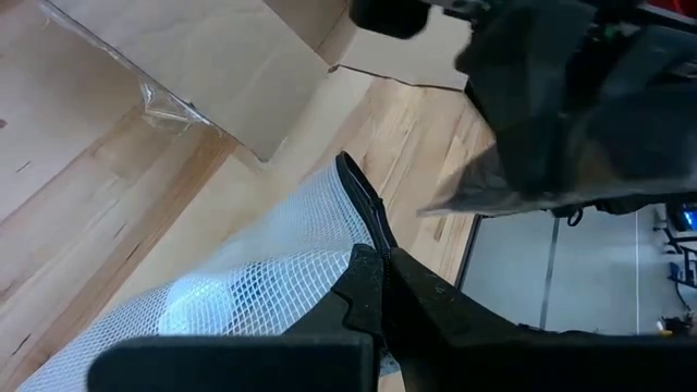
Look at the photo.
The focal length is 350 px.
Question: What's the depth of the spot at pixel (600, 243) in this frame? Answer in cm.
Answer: approx. 336.0 centimetres

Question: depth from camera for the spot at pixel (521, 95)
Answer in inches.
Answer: approx. 5.7 inches

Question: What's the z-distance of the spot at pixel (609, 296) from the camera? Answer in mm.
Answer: approx. 3242 millimetres

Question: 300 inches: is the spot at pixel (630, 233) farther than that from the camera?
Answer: no

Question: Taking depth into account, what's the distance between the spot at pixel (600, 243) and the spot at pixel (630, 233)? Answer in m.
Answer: approx. 0.877 metres

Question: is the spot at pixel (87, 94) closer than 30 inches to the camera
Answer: yes

